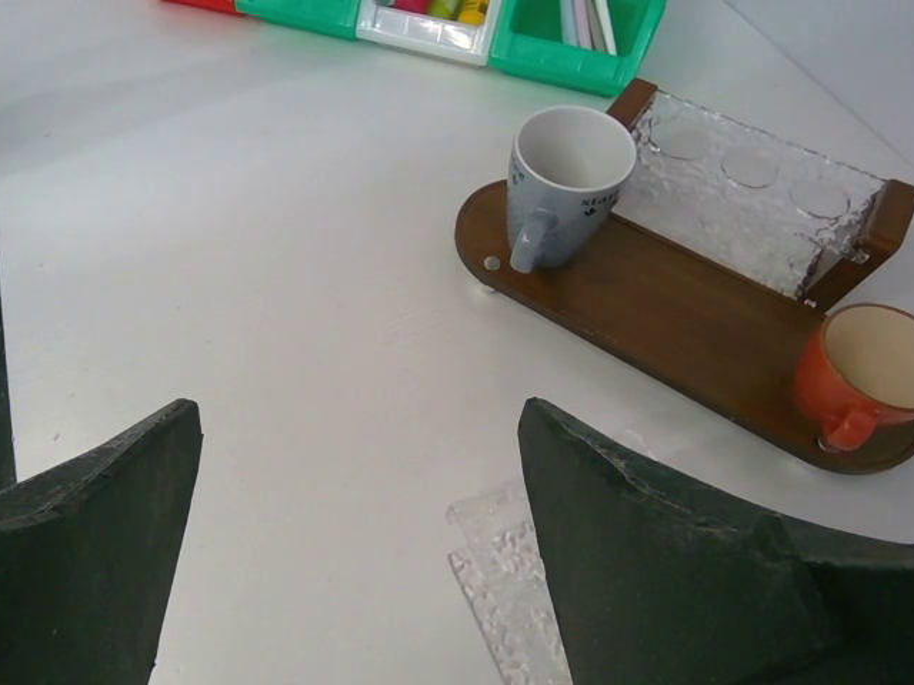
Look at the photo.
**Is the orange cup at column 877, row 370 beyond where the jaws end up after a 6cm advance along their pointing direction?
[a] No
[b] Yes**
b

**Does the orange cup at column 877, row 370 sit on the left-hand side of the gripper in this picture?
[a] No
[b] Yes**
a

